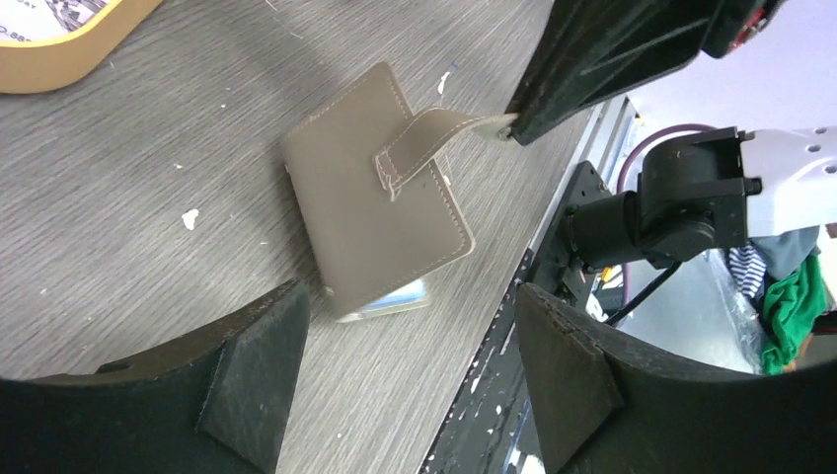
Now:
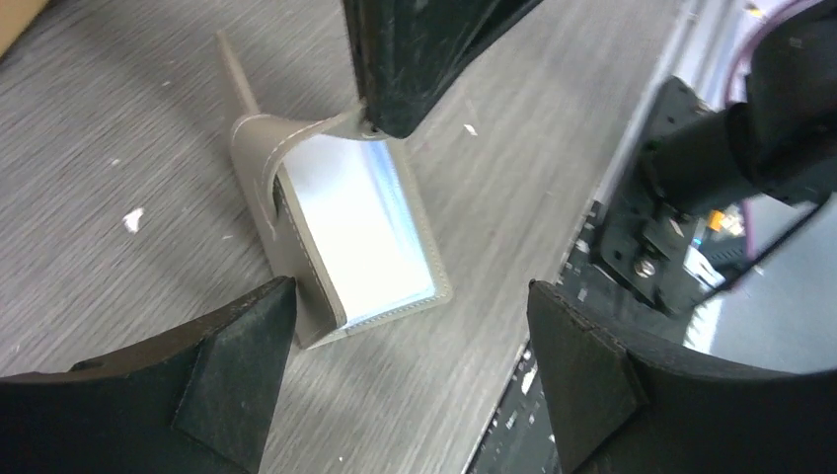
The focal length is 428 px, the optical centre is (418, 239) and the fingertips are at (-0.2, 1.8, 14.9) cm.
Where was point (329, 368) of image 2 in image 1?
[335, 359]
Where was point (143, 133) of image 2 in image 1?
[202, 146]
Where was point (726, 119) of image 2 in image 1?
[624, 201]
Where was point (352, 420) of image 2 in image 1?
[349, 404]
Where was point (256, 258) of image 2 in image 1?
[286, 262]
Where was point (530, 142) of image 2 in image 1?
[488, 196]
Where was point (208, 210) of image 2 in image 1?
[250, 219]
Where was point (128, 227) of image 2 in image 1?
[186, 224]
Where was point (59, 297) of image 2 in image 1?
[126, 278]
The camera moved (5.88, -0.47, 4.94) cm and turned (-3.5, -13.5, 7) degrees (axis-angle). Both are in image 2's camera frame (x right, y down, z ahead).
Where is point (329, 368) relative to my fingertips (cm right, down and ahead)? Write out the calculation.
Same point in image 1: (335, 359)
Lens distortion: small
Corrected for the turn = (335, 359) rotated by (3.5, 13.5, -7) degrees = (450, 333)
Parallax in x = 450 - 329 = 121 px
Pixels from centre = 450 - 418 = 32 px
Depth = (focal length * move right - pixels from centre * move ahead) / parallax = (428 * 5.88 - 32 * 4.94) / 121 = (2516.64 - 158.08) / 121 = 2358.56 / 121 = 19.5 cm
Right of the camera = (x - centre x) * depth / focal length = (329 - 418) * 19.5 / 428 = -4.1 cm
Down from the camera = (y - centre y) * depth / focal length = (368 - 239) * 19.5 / 428 = 5.9 cm
From the fingertips = (right, down, depth) - fingertips = (-4.1, 5.9, 19.5) - (-0.2, 1.8, 14.9) = (-3.9, 4.1, 4.6) cm
Would the fingertips close on that exact spot? no
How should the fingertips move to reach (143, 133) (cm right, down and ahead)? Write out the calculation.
Same point in image 1: (202, 146)
Lens distortion: small
Corrected for the turn = (202, 146) rotated by (3.5, 13.5, -7) degrees = (305, 147)
Parallax in x = 305 - 143 = 162 px
Pixels from centre = 305 - 418 = -113 px
Depth = (focal length * move right - pixels from centre * move ahead) / parallax = (428 * 5.88 - (-113) * 4.94) / 162 = (2516.64 - (-558.22)) / 162 = 3074.86 / 162 = 19.0 cm
Right of the camera = (x - centre x) * depth / focal length = (143 - 418) * 19.0 / 428 = -12.2 cm
Down from the camera = (y - centre y) * depth / focal length = (133 - 239) * 19.0 / 428 = -4.7 cm
From the fingertips = (right, down, depth) - fingertips = (-12.2, -4.7, 19.0) - (-0.2, 1.8, 14.9) = (-12.0, -6.5, 4.1) cm
Would the fingertips close on that exact spot? no
